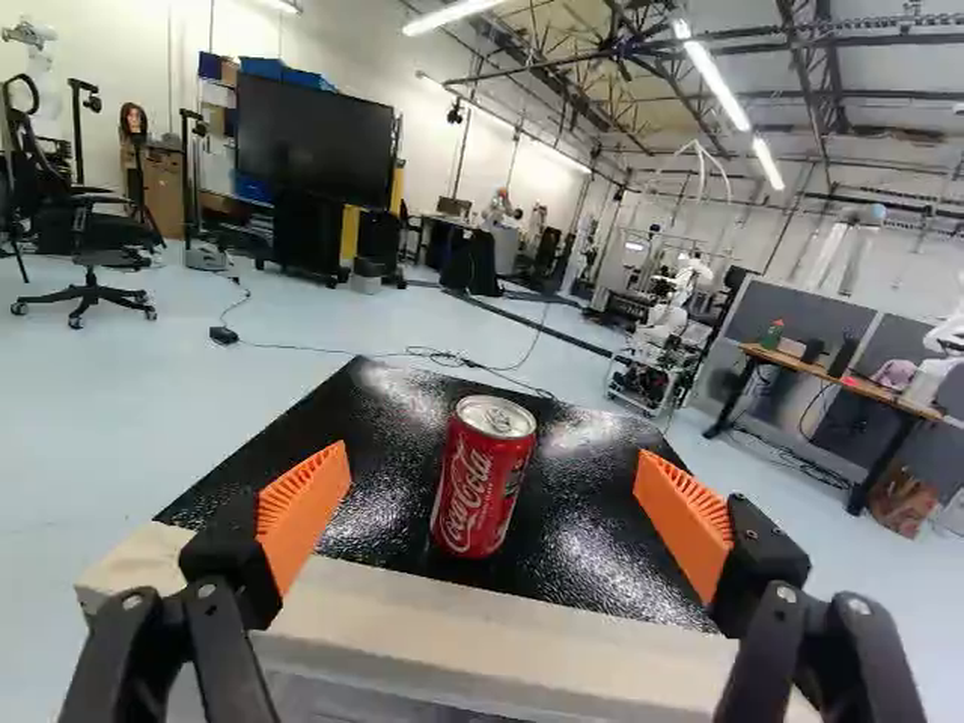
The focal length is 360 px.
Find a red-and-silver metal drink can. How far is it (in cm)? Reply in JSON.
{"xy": [482, 475], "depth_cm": 25.9}
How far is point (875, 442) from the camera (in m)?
2.455
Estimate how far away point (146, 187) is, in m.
4.015
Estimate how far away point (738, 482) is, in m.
2.187
